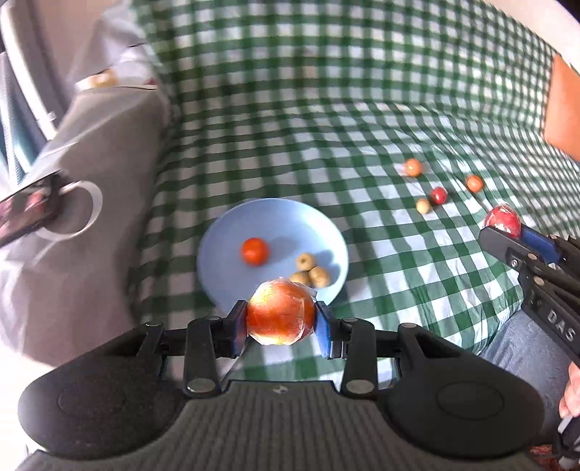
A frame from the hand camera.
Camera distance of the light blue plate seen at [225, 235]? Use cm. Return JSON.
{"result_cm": 38}

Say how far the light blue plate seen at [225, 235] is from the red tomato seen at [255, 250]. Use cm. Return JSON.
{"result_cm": 6}

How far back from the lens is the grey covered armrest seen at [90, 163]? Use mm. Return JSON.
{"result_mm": 284}

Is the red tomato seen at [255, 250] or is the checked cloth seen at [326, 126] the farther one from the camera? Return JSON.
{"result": "checked cloth"}

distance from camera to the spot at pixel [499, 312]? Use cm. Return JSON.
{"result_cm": 32}

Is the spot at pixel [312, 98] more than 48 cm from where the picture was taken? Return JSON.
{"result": true}

